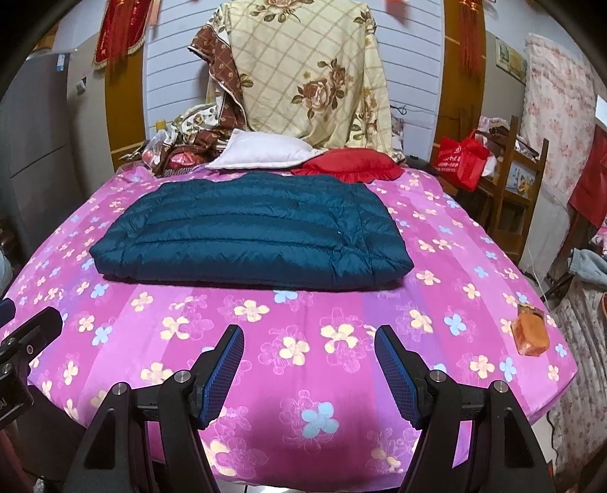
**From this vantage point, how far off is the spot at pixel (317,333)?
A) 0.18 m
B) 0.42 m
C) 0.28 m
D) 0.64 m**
C)

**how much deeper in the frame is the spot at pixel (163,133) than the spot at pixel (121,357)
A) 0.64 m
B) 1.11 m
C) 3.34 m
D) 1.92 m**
A)

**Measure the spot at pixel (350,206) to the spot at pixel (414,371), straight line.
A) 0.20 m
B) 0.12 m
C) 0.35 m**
C)

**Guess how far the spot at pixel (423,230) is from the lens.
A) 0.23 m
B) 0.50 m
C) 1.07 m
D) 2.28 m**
B)

